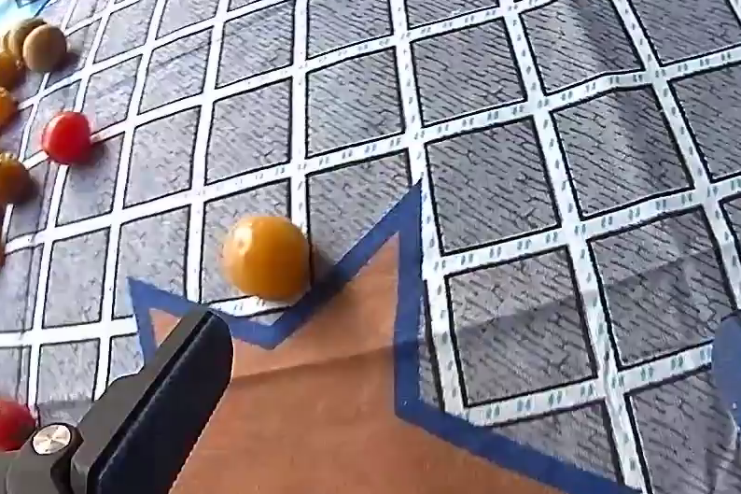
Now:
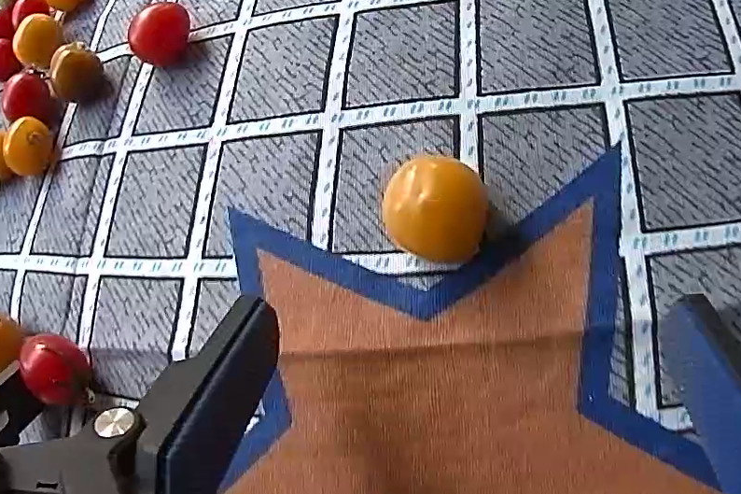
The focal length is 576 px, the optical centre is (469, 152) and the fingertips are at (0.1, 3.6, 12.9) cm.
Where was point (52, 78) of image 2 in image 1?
out of view
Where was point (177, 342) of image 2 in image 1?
[98, 389]
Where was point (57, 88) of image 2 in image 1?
out of view
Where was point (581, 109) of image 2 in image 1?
[389, 157]
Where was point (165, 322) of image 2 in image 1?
[89, 375]
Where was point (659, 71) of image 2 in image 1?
[456, 111]
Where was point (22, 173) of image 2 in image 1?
out of view
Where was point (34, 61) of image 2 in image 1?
out of view
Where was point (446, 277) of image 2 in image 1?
[285, 313]
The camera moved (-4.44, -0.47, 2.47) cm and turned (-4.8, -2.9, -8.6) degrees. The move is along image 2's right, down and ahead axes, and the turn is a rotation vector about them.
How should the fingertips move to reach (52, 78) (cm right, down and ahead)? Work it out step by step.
Same point in image 1: out of view, so can't triangulate
Estimated depth ≈ 17.0 cm
Right of the camera ≈ -15.3 cm
Down from the camera ≈ -2.7 cm
From the fingertips = (right, down, depth) - fingertips = (-15.3, -2.7, 17.0) - (0.1, 3.6, 12.9) = (-15.4, -6.3, 4.1) cm
Between the fingers? no
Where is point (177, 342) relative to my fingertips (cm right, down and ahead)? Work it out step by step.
Same point in image 1: (98, 389)
Lens distortion: too large to triangulate
Estimated depth ≈ 13.4 cm
Right of the camera ≈ -7.8 cm
Down from the camera ≈ 5.1 cm
From the fingertips = (right, down, depth) - fingertips = (-7.8, 5.1, 13.4) - (0.1, 3.6, 12.9) = (-7.9, 1.5, 0.5) cm
Between the fingers? no
